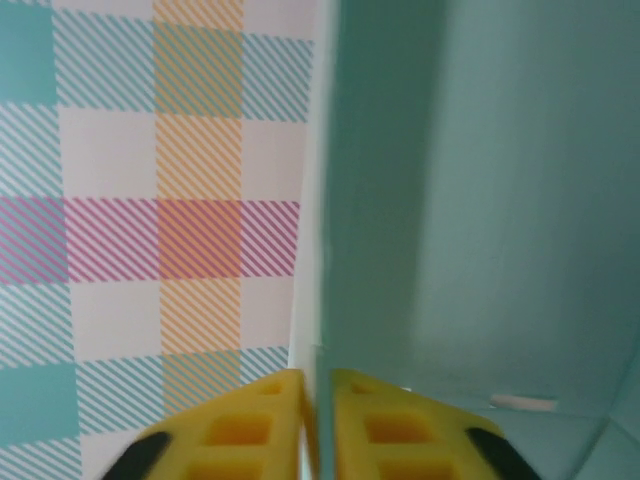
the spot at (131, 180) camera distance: 401 millimeters
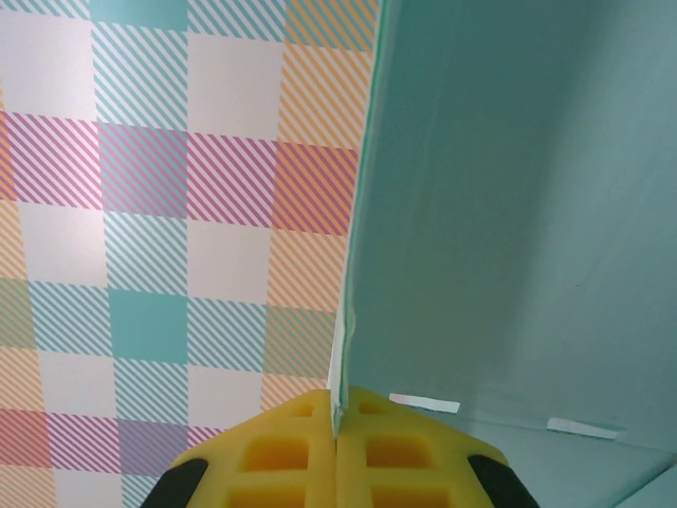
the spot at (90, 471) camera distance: 535 millimeters
